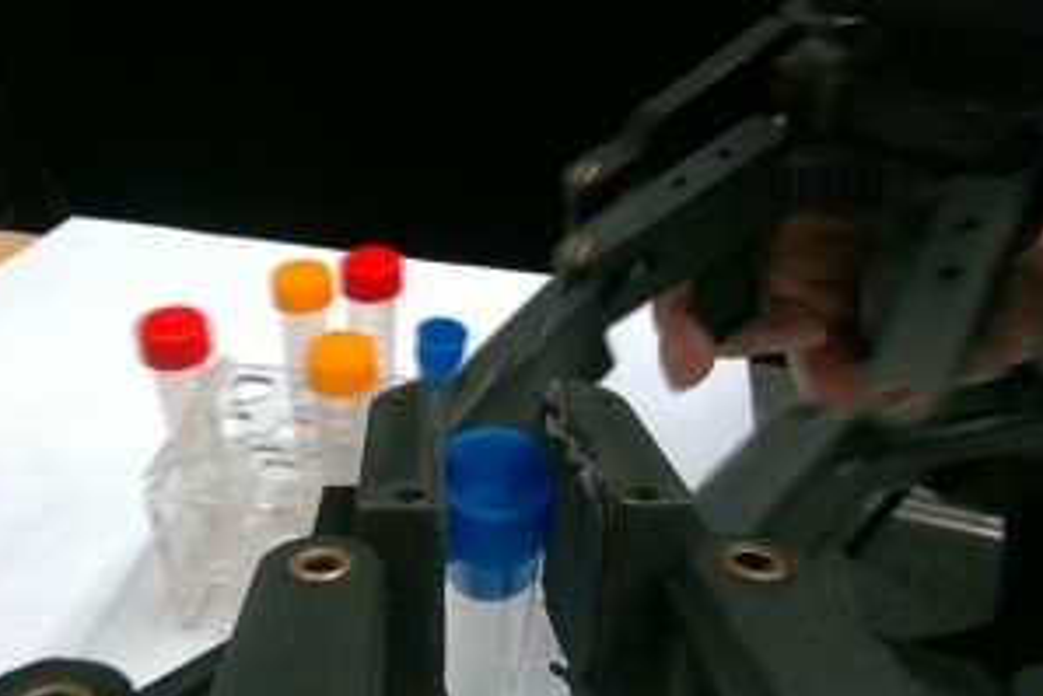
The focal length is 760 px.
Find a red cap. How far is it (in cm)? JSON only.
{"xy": [176, 323], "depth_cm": 22.1}
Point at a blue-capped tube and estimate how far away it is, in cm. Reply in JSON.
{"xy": [498, 491], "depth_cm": 9.5}
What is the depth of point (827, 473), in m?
0.112
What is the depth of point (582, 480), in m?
0.083
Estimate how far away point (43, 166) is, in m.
1.402
